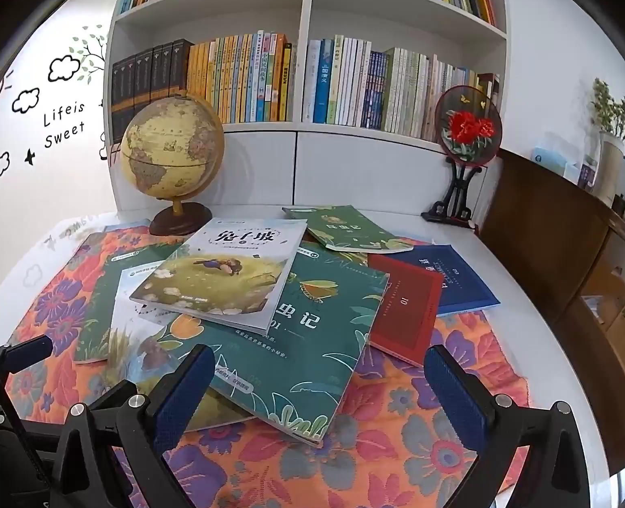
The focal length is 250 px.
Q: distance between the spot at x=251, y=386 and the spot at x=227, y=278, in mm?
123 mm.
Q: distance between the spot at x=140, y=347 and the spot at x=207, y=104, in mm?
387 mm.
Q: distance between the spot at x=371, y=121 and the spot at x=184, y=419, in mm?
604 mm.
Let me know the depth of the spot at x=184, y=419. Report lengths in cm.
6.7 cm.
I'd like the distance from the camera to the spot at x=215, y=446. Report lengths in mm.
141 mm.
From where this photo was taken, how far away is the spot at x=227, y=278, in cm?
25.2 cm.
